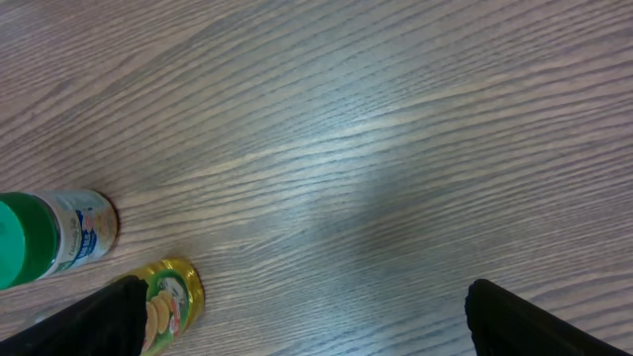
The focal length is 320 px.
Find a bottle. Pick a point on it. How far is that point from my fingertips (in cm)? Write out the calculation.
Where the fingertips would meet: pixel (312, 294), depth ≈ 9.5 cm
Bottle: pixel (57, 222), depth ≈ 23.0 cm
Ahead = object depth - fingertip depth = 23.0 - 9.5 = 13.5 cm
Right of the fingertips ≈ -18.5 cm
Down from the fingertips ≈ -0.1 cm
Distance = sqrt(ahead^2 + right^2 + down^2) = sqrt(13.5^2 + (-18.5)^2 + (-0.1)^2) = 22.9 cm
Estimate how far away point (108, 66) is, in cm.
28.9
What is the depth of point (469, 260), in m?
0.248
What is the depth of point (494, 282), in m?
0.246
